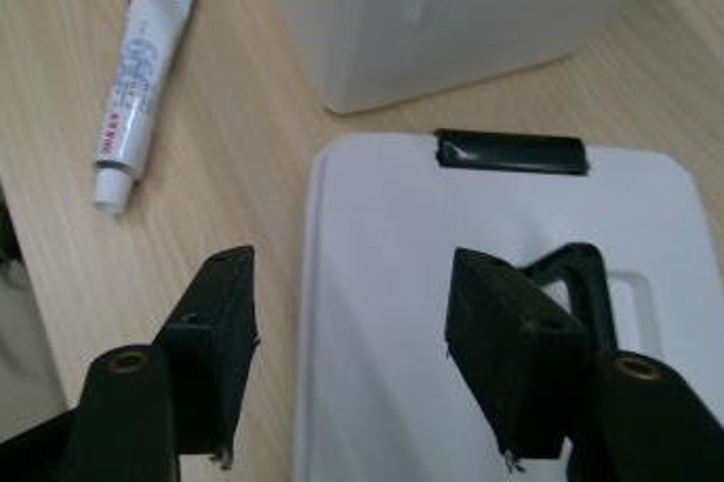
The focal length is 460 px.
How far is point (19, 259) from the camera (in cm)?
36.1
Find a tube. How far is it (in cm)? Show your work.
Position in the image: (139, 93)
Edge pixels: (111, 92), (159, 106)
Apparent span = sqrt((159 - 111)^2 + (106 - 92)^2) = 50 px
True span: about 2.2 cm
Depth = focal length * true span / apparent span = 460 * 2.2 / 50 = 20.2 cm
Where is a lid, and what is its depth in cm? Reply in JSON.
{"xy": [398, 287], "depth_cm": 18.6}
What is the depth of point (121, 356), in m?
0.069
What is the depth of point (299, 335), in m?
0.186
